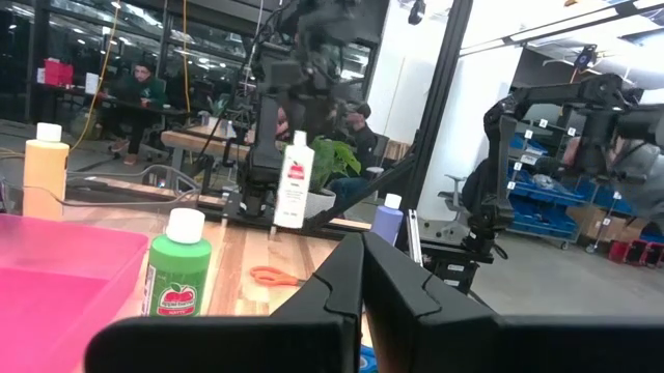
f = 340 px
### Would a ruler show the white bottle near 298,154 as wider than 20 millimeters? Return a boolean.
True

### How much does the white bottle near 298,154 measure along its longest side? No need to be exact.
My estimate is 165 millimeters.

